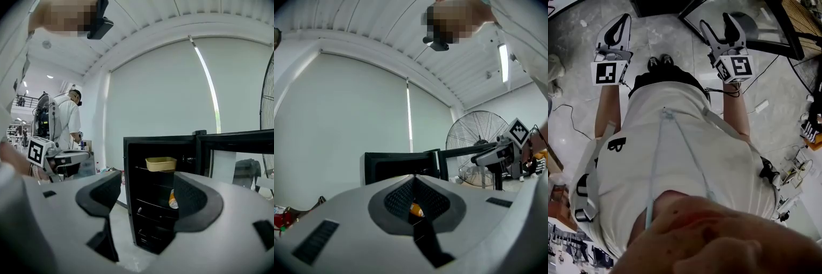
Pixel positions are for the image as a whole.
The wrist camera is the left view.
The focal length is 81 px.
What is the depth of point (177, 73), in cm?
83.7
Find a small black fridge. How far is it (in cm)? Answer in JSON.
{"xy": [157, 198], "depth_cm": 55.5}
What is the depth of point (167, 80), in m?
0.904
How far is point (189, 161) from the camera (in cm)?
31.5
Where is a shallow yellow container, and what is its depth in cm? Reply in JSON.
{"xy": [161, 164], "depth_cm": 37.7}
